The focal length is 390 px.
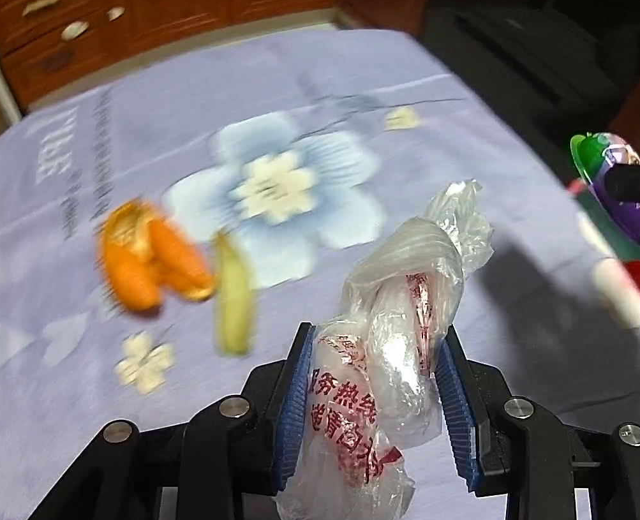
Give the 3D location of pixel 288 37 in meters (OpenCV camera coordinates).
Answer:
(-0.045, -0.262, 0.414)

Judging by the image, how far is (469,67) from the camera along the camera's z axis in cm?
83.3

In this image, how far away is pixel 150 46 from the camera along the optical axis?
1117 mm

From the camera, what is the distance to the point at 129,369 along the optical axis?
226 mm

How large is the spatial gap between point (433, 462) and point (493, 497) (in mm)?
45

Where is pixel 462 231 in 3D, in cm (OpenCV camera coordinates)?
(5.4, -1.1, 14.3)

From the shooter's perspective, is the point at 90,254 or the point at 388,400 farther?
the point at 90,254

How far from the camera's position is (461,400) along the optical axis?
0.261ft

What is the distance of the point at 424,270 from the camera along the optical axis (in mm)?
115

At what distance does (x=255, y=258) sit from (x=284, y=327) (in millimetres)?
55

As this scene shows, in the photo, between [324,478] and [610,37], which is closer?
[324,478]

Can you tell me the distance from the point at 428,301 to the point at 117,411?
20.7cm

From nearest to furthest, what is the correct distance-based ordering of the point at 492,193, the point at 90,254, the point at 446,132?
the point at 90,254
the point at 492,193
the point at 446,132

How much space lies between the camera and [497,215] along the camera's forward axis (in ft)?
0.944

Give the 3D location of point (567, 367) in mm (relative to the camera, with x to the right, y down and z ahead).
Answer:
(167, 78, 224)

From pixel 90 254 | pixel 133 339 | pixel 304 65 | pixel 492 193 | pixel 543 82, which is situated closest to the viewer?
pixel 133 339

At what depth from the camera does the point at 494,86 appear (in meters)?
0.784

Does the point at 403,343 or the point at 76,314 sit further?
the point at 76,314

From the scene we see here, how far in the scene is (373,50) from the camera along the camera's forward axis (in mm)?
406

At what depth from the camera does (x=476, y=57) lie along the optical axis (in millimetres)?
795

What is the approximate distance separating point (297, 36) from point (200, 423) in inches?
17.97

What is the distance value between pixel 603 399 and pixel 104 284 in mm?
364

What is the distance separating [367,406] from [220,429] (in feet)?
0.142
